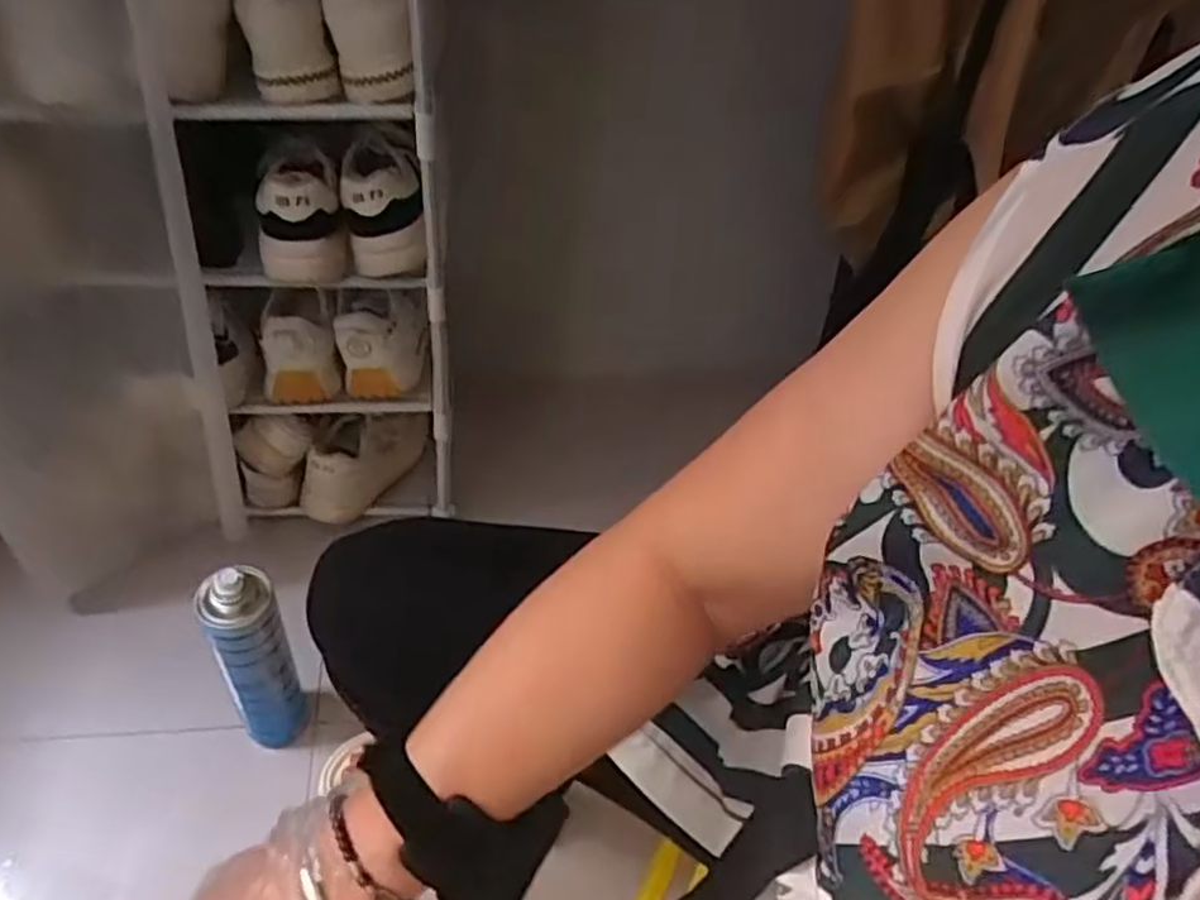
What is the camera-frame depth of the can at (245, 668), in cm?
74.4
